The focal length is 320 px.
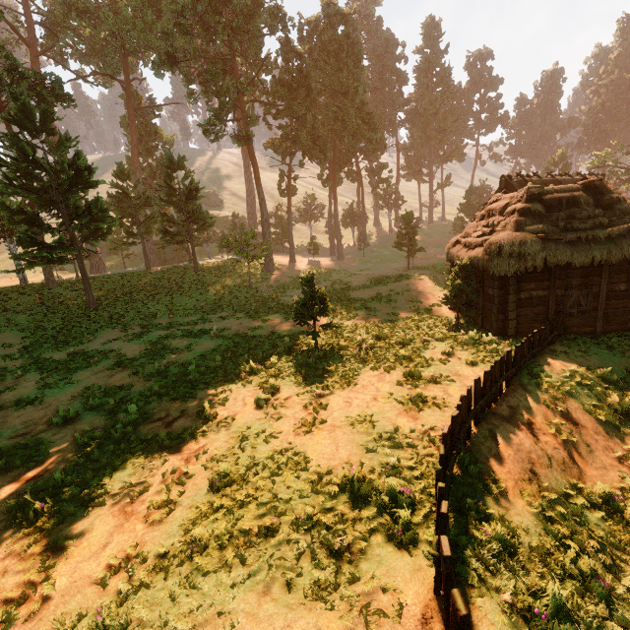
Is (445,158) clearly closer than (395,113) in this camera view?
No

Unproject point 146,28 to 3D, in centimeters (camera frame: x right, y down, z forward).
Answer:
(-1911, -3248, 3566)

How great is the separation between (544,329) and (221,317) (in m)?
18.2

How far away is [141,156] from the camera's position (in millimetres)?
45469

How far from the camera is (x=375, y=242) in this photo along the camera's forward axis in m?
54.0

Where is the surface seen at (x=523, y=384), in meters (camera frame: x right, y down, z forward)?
(6.28, 2.09, 9.51)

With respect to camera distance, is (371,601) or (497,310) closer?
(371,601)

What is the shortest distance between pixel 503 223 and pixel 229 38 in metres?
30.4

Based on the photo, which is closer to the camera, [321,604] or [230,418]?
[321,604]

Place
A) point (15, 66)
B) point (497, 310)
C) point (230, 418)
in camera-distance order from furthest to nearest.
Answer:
1. point (15, 66)
2. point (497, 310)
3. point (230, 418)

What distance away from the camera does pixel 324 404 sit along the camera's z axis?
9.45 metres

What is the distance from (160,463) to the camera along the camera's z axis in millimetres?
7582

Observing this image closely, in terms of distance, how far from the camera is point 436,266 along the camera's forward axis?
35.6 meters

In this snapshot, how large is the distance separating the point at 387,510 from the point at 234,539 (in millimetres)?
2603

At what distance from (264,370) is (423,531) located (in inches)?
329

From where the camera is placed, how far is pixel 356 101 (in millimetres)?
38688

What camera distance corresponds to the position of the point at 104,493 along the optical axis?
679cm

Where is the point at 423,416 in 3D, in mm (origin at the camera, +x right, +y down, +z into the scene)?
(2846, 2666, 8242)

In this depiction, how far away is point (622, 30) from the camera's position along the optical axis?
196 ft

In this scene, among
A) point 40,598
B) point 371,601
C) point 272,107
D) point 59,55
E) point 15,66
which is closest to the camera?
point 371,601

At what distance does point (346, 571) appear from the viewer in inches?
181

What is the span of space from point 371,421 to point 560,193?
1325 cm

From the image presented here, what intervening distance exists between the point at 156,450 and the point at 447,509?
285 inches
